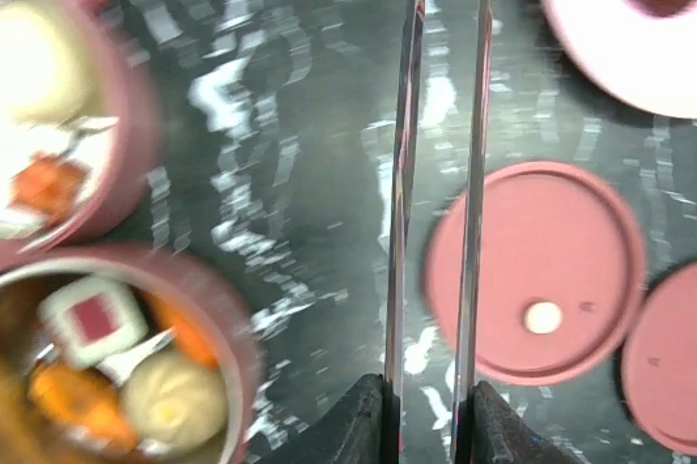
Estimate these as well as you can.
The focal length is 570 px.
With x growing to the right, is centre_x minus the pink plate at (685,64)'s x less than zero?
yes
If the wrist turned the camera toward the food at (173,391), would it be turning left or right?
left
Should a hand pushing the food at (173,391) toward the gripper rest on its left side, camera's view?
yes
